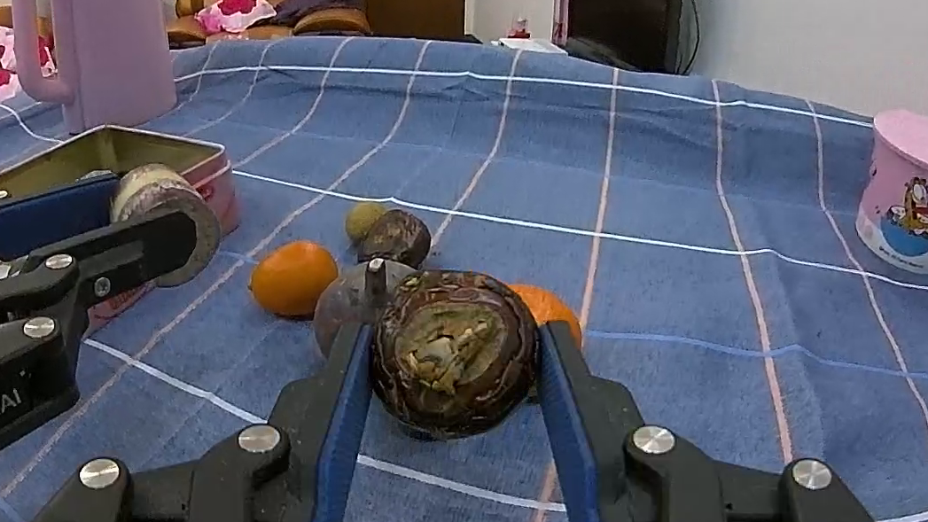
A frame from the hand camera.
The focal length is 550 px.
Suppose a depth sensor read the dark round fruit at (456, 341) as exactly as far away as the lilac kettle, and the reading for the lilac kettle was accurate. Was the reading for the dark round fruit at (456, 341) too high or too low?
too high

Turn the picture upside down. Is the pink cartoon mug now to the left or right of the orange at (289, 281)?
left

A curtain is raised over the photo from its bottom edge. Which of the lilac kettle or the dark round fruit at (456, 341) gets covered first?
the dark round fruit

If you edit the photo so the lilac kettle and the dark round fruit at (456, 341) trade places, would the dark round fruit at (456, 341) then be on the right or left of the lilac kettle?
left

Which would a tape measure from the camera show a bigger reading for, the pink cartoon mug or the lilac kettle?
the lilac kettle

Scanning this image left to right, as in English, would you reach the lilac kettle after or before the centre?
before

